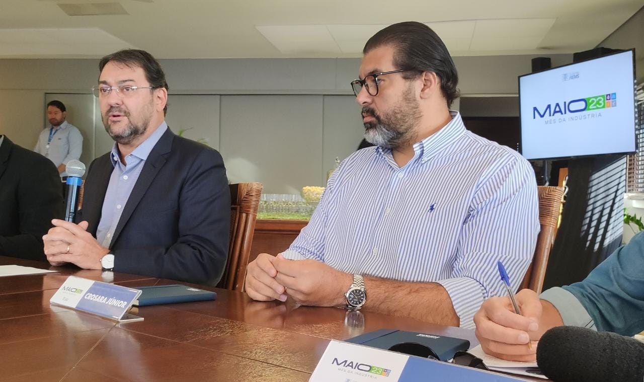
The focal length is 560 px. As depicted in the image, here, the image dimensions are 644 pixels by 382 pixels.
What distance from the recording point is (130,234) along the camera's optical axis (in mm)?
1737

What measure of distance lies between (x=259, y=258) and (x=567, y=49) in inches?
263

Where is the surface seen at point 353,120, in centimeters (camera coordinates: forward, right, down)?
(758, 43, -96)

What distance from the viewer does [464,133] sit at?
5.18ft

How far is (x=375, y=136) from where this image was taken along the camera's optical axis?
5.45 ft

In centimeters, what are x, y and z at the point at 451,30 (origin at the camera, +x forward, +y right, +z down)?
(595, 137, -170)

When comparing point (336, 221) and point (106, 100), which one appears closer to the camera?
point (336, 221)

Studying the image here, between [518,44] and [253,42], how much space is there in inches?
123

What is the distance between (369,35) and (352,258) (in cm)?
514

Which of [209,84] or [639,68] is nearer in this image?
[639,68]

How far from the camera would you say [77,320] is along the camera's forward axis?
82 centimetres

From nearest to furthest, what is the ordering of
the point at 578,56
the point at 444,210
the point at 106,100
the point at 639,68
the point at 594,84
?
1. the point at 444,210
2. the point at 106,100
3. the point at 594,84
4. the point at 639,68
5. the point at 578,56

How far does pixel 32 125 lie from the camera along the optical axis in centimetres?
809

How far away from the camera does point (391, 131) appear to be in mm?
1632

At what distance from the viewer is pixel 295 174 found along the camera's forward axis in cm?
772

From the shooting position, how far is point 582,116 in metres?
3.13

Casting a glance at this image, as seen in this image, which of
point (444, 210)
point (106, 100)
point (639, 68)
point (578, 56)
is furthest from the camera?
point (578, 56)

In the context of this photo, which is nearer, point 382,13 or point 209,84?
point 382,13

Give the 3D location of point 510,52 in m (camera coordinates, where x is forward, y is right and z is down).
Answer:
(7.07, 2.37, -1.75)

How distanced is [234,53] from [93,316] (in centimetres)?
701

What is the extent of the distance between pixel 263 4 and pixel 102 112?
12.0 feet

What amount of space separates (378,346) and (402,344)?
4 centimetres

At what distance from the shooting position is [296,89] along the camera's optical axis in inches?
301
